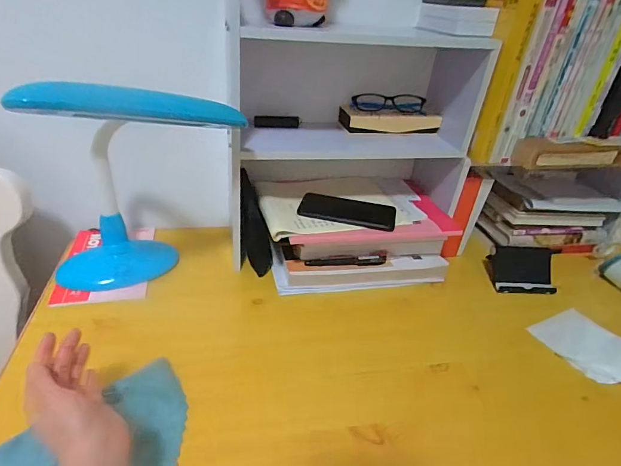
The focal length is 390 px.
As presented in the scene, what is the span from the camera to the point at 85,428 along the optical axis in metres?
0.303

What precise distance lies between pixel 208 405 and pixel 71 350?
172 mm

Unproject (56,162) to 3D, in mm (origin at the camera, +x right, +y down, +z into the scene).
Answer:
(-591, -164, 872)

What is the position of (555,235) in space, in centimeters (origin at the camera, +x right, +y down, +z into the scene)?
(48.2, 0.5, 80.8)

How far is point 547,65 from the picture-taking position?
612mm

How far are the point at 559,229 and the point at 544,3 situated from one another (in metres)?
0.431

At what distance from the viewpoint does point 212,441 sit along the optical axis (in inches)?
17.02

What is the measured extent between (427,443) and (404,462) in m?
0.039

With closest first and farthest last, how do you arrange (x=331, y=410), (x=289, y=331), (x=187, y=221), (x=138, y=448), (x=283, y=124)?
(x=138, y=448) < (x=331, y=410) < (x=289, y=331) < (x=283, y=124) < (x=187, y=221)

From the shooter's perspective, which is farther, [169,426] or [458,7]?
[458,7]

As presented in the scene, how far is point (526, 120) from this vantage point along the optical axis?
0.639 metres

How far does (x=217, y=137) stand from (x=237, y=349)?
0.415m

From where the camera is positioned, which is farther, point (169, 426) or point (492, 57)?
point (492, 57)

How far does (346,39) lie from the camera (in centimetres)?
56.7

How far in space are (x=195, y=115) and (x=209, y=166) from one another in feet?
0.951

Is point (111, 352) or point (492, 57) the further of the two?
point (492, 57)

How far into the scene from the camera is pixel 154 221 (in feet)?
2.508

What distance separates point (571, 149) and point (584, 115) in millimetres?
89

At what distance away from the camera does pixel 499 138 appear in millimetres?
631

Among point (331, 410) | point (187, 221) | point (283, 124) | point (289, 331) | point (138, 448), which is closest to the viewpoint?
point (138, 448)

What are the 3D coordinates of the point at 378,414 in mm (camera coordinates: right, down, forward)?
(81, 221, 482)

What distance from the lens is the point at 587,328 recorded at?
0.633 metres

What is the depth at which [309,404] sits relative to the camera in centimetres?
48.5
